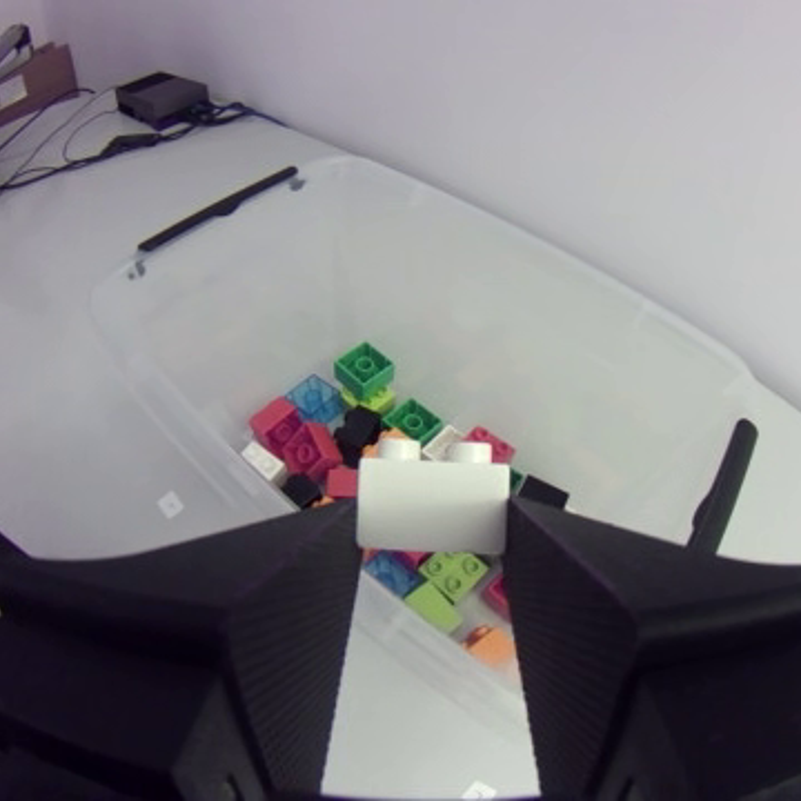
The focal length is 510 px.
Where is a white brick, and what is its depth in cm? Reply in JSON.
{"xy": [430, 501], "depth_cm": 10.1}
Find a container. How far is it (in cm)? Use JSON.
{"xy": [615, 368], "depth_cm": 25.0}
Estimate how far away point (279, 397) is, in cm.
35.1
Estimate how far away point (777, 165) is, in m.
0.344
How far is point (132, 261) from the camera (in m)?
0.217
